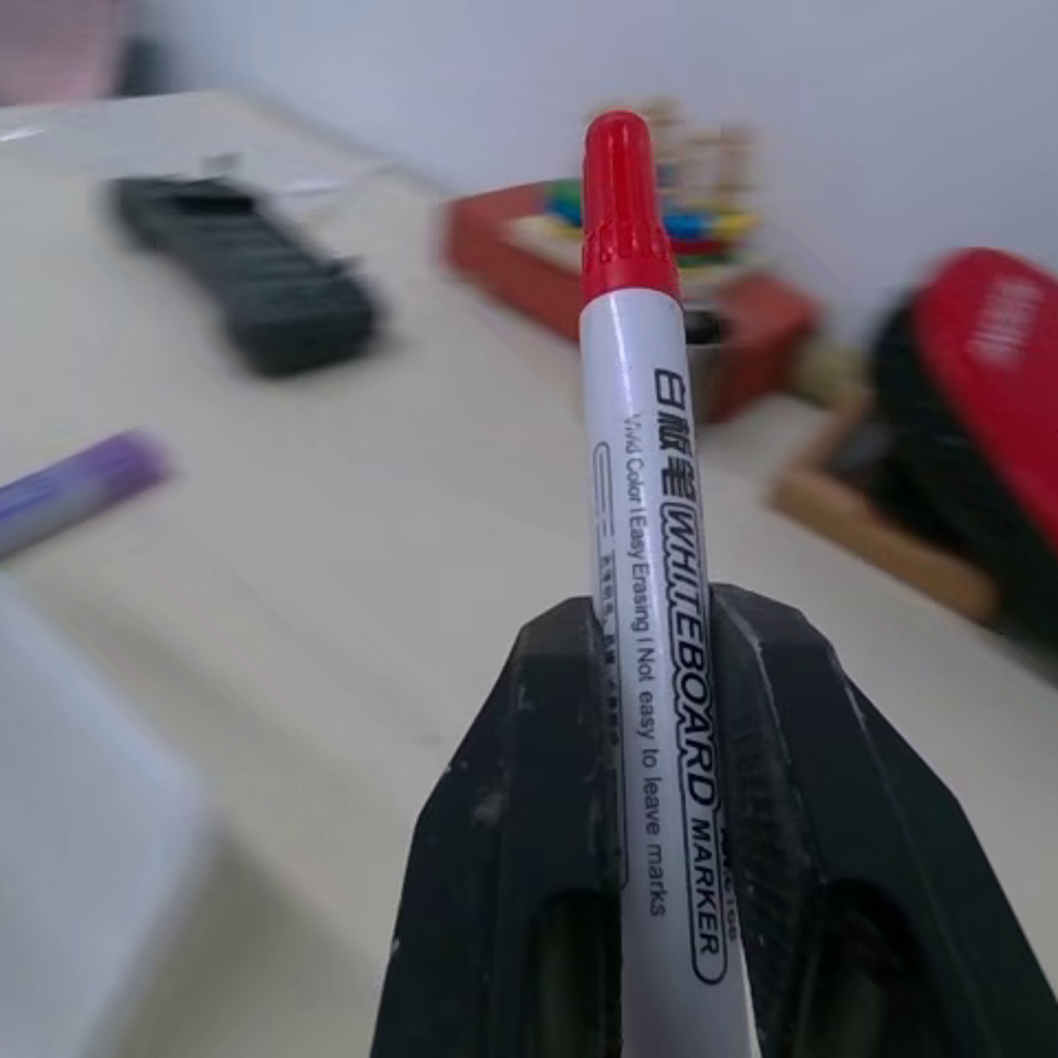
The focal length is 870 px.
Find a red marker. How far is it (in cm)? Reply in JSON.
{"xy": [684, 981], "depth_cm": 7.6}
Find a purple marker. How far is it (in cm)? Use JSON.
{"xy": [58, 497], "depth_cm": 35.4}
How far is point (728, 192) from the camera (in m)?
0.541
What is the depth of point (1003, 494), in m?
0.363
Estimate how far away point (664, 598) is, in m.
0.090
